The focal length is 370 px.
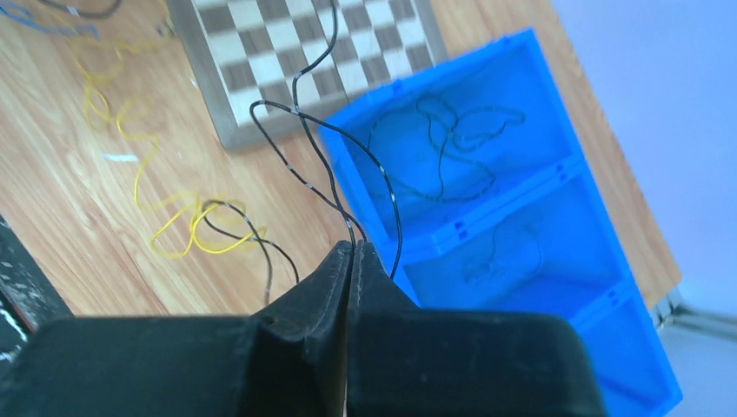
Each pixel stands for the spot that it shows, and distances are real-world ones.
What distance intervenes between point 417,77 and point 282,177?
0.592 feet

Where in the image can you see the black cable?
(305, 126)

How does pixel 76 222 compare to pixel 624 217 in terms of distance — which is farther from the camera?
pixel 624 217

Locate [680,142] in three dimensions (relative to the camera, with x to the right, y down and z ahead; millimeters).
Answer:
(420, -86, 490)

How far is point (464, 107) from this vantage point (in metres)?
0.481

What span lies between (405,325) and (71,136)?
0.444 m

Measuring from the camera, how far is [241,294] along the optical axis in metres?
0.400

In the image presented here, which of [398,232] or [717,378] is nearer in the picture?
[398,232]

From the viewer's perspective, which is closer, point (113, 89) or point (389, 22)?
point (113, 89)

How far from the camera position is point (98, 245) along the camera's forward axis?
0.364 metres

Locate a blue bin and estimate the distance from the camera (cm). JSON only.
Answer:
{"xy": [435, 76], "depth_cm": 35.2}

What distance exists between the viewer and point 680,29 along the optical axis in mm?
430

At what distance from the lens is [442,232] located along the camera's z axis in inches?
13.68

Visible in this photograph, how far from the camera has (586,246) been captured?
438 mm

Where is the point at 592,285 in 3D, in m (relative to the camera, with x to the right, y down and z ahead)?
(0.263, 0.091, 0.427)

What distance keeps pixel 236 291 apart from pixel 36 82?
0.913ft

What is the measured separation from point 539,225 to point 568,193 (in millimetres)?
78

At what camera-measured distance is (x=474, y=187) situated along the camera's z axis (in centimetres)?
46.8

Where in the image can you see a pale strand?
[541, 257]

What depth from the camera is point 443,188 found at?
46.9 centimetres
